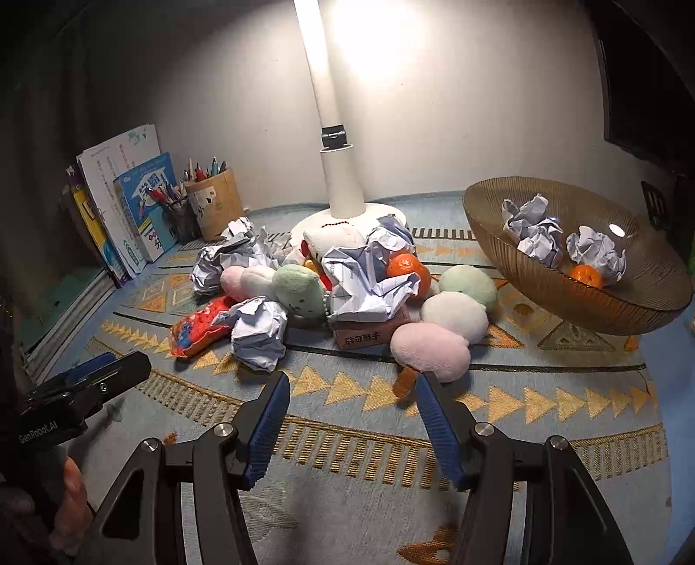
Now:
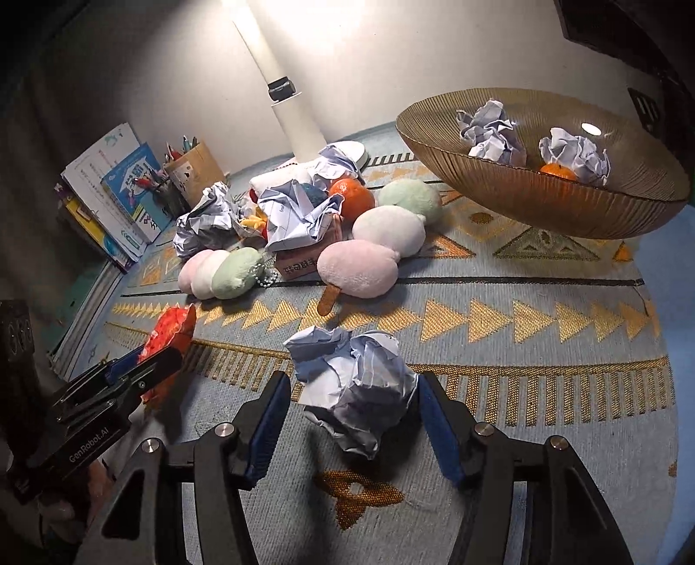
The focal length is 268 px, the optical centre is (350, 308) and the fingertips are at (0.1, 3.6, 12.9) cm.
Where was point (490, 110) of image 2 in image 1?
[536, 206]
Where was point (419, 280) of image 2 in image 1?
[480, 366]
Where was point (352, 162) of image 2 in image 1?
[409, 235]
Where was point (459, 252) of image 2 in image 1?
[510, 342]
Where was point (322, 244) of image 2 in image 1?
[392, 321]
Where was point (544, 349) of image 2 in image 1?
[579, 426]
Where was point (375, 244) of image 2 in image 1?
[448, 330]
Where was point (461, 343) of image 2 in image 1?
[520, 424]
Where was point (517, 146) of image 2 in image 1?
[559, 246]
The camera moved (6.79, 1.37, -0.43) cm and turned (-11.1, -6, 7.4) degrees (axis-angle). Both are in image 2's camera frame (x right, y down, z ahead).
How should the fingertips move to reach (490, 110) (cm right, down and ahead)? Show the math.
Match in image 1: (536, 206)
Lens distortion: too large to triangulate
Depth by eye ~ 17.4 cm
Right of the camera ~ 13.1 cm
Down from the camera ~ -18.5 cm
From the fingertips = (right, down, depth) - fingertips = (13.1, -18.5, 17.4) - (0.1, 3.6, 12.9) = (13.0, -22.1, 4.5) cm
Between the fingers? no
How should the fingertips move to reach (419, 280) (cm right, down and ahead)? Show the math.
Match in image 1: (480, 366)
Lens distortion: too large to triangulate
Depth by eye ~ 16.8 cm
Right of the camera = (x - centre x) * depth / focal length = (419 - 350) * 16.8 / 268 = 4.3 cm
Down from the camera = (y - centre y) * depth / focal length = (280 - 308) * 16.8 / 268 = -1.8 cm
From the fingertips = (right, down, depth) - fingertips = (4.3, -1.8, 16.8) - (0.1, 3.6, 12.9) = (4.2, -5.4, 3.9) cm
Between the fingers? no
